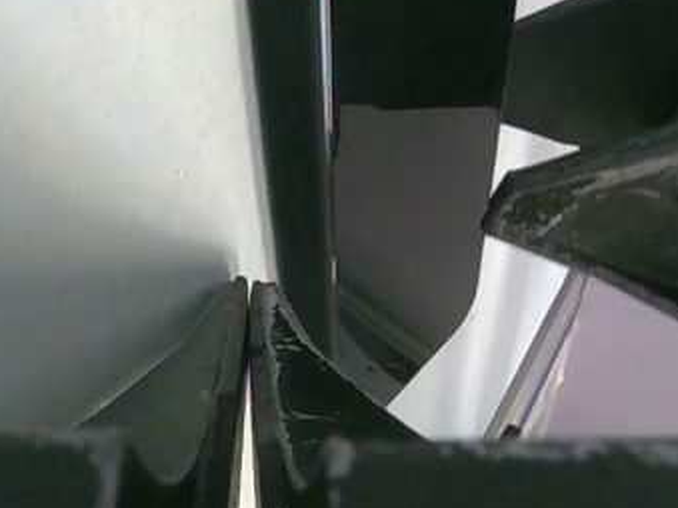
The spot at pixel (x=285, y=337) is how far from the camera?
Answer: 111mm
Give me the range from the camera to the spot at pixel (x=587, y=129).
Answer: 226mm
The spot at pixel (x=153, y=221) or the spot at pixel (x=377, y=335), which one's closer?
Answer: The spot at pixel (x=153, y=221)
How far away does the spot at pixel (x=289, y=363) sit from the point where this was shot?
Answer: 100mm
